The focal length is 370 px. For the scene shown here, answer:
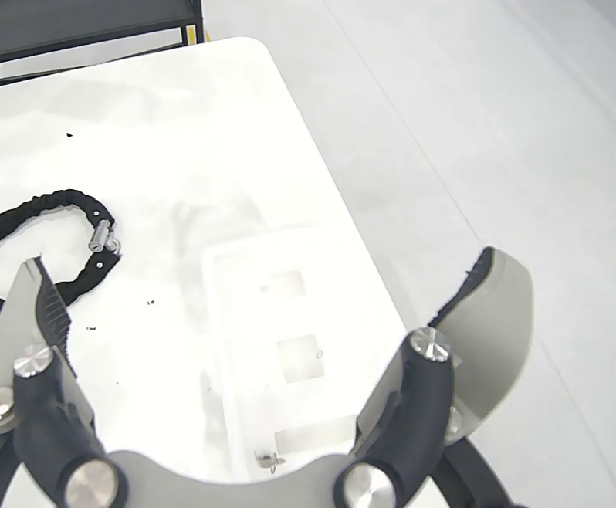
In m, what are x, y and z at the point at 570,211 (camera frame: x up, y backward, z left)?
(0.152, -1.420, -0.928)

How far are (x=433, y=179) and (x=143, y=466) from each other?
1.418 m

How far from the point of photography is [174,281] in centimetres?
48.0

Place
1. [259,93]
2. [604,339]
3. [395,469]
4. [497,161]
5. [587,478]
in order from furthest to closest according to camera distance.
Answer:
[497,161] > [604,339] > [587,478] > [259,93] > [395,469]

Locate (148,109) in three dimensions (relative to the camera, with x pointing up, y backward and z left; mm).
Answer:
(244, -575, 270)

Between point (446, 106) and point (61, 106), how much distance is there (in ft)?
4.606

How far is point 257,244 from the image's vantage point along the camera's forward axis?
0.488 metres

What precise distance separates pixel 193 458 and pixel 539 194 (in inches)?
57.70

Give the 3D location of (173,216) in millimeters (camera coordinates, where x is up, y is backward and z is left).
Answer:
(54, -513, 199)

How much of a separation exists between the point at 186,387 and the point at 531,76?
6.270 feet

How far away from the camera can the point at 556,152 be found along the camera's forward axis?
1.524m

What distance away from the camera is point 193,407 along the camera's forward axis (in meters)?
0.428

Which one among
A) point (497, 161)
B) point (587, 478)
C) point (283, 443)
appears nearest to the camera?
point (283, 443)

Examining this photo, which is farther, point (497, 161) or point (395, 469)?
point (497, 161)

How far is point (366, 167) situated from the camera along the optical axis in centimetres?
133.6

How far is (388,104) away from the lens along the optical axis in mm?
1470

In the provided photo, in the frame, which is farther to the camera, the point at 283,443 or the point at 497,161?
the point at 497,161

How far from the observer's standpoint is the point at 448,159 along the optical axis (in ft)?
4.638

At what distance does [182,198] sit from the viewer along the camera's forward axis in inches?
20.74

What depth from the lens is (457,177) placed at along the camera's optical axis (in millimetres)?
1387

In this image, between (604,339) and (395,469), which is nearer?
(395,469)

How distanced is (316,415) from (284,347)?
8.2cm

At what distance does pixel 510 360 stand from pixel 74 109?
0.690 meters
